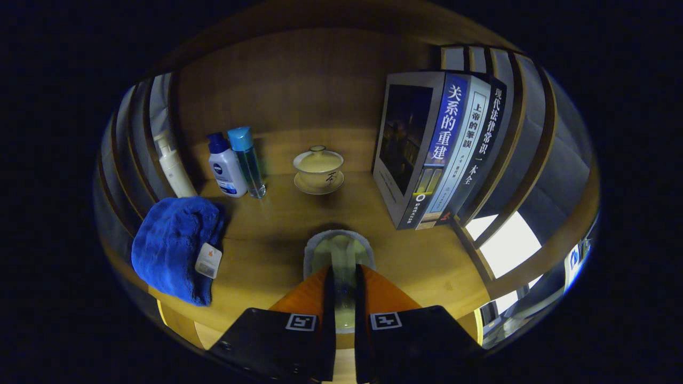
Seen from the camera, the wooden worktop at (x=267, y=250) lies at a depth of 8.4 inches.
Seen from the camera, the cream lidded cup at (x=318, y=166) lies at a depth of 10.6 inches.
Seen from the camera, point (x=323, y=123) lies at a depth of 11.7 inches.
